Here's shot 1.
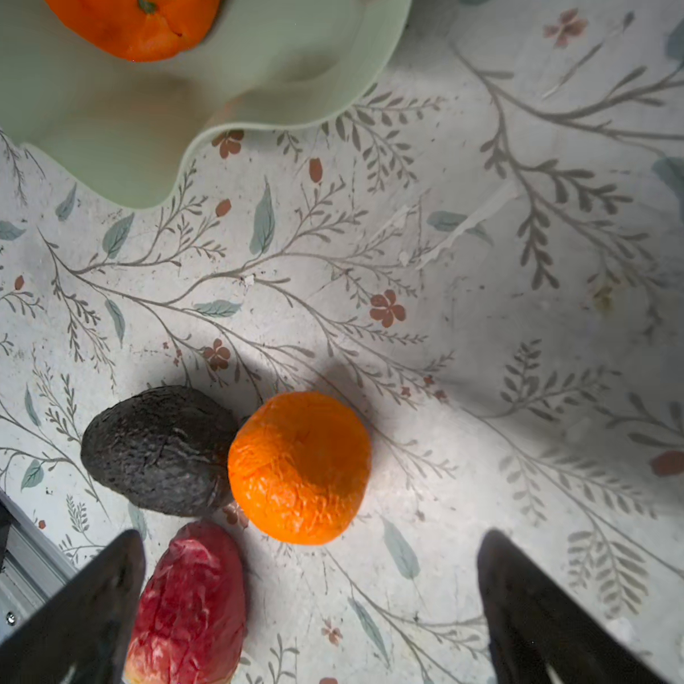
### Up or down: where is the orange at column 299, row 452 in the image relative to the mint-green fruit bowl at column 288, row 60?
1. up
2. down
2

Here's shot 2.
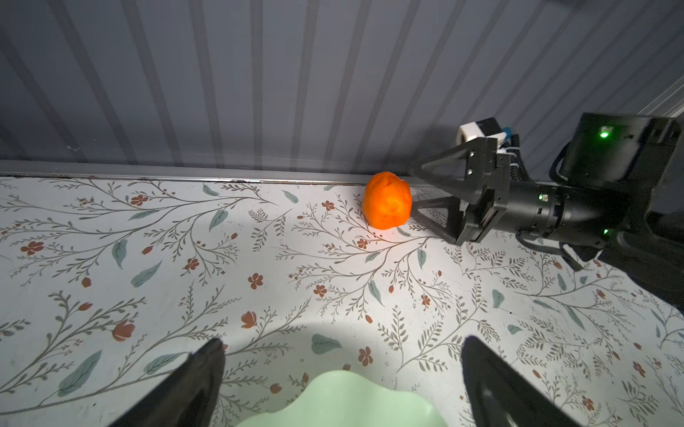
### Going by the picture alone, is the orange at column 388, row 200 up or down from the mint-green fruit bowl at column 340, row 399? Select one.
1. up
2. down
1

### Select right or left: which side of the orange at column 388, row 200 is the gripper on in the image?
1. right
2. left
2

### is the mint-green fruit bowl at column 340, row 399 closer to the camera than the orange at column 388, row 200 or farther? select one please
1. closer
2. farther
1

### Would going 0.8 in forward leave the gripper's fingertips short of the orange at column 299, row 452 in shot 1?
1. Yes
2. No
1

